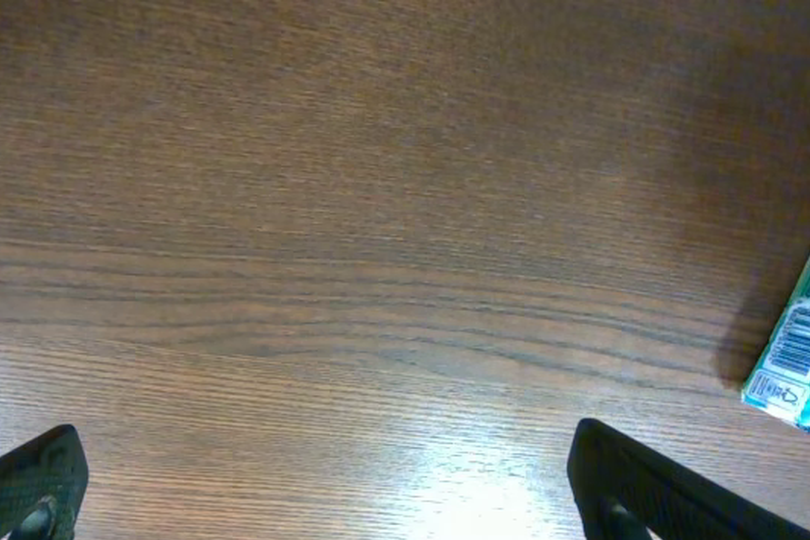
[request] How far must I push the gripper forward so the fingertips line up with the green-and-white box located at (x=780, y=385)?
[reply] 9.1cm forward.
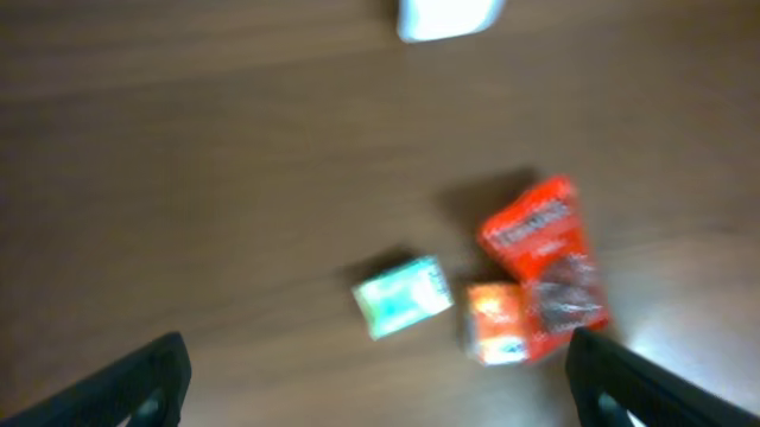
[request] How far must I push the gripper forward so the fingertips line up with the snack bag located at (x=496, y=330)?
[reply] 21.7cm forward.
